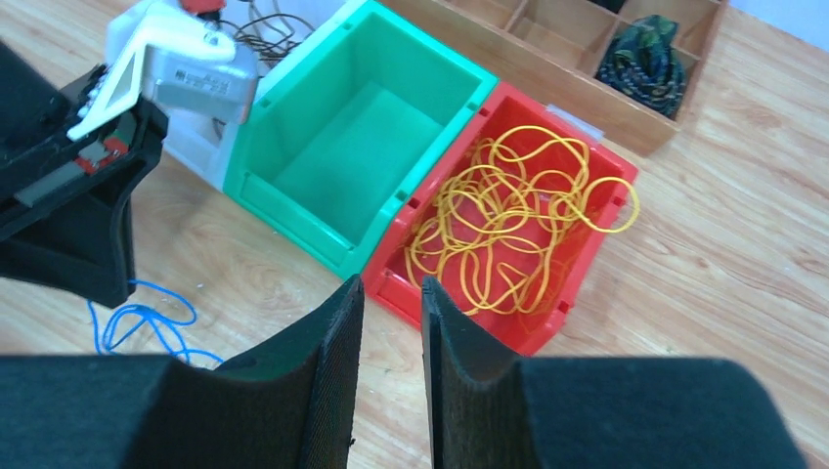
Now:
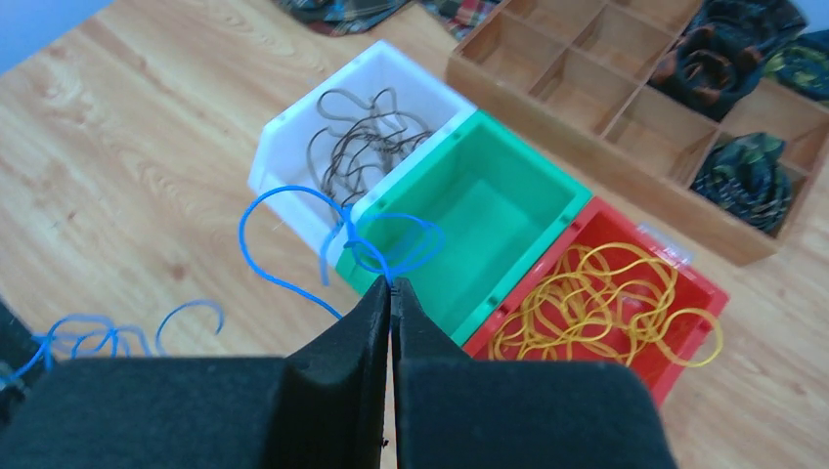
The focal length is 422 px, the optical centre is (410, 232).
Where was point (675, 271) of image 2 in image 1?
[586, 148]
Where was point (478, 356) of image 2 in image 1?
[392, 261]
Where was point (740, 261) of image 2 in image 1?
[645, 150]
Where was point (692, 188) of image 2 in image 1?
[597, 77]
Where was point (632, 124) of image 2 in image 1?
[537, 25]
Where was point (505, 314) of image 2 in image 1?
[416, 208]
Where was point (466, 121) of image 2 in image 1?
[357, 10]
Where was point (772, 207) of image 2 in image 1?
[671, 89]
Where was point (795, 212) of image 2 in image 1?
[688, 100]
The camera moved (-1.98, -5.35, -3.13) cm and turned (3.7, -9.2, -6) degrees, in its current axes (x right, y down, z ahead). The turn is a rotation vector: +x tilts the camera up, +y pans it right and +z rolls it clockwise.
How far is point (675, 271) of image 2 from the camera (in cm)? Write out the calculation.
Match in image 1: (586, 148)
Lens distortion: small
Corrected for the turn = (586, 148) rotated by (-3.7, 9.2, 6) degrees = (677, 194)
Parallax in y = 194 - 271 = -77 px
Pixels from centre = 194 - 232 = -38 px
Depth = (focal length * move down - pixels from centre * move ahead) / parallax = (422 * (-5.35) - (-38) * (-3.13)) / (-77) = (-2257.7 - 118.94) / (-77) = -2376.64 / (-77) = 30.9 cm
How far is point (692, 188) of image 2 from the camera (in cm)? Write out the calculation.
Match in image 1: (597, 77)
Lens distortion: small
Corrected for the turn = (597, 77) rotated by (-3.7, 9.2, 6) degrees = (695, 120)
Parallax in y = 120 - 188 = -68 px
Pixels from centre = 120 - 232 = -112 px
Depth = (focal length * move down - pixels from centre * move ahead) / parallax = (422 * (-5.35) - (-112) * (-3.13)) / (-68) = (-2257.7 - 350.56) / (-68) = -2608.26 / (-68) = 38.4 cm
